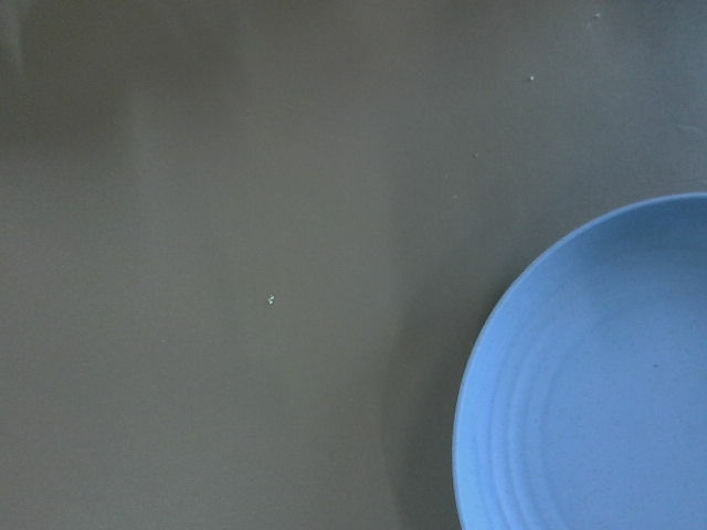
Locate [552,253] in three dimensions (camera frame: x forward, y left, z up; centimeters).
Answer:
(23.1, -8.9, 0.7)

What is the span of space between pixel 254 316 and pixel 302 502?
9.1cm

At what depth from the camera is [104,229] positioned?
0.844 ft

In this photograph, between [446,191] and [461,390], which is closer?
[461,390]

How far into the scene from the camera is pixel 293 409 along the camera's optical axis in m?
0.246

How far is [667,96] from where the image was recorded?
258 mm

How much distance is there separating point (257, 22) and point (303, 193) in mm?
94

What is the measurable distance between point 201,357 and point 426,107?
0.167 meters

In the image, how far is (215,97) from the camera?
0.263 meters

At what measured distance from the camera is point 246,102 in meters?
0.263

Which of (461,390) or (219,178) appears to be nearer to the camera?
(461,390)

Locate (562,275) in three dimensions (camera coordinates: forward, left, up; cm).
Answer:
(23.8, -9.7, -0.3)

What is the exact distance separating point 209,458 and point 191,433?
1.5 cm

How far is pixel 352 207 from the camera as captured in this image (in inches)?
10.08

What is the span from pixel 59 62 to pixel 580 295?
0.946 feet

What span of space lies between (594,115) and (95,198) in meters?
0.255

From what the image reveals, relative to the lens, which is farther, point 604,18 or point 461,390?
point 604,18

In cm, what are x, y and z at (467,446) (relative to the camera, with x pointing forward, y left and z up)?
(23.0, -5.1, -8.0)

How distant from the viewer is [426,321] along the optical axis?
0.250 metres

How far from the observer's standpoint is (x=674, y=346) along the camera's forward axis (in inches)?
9.53

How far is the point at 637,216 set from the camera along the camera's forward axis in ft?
0.765
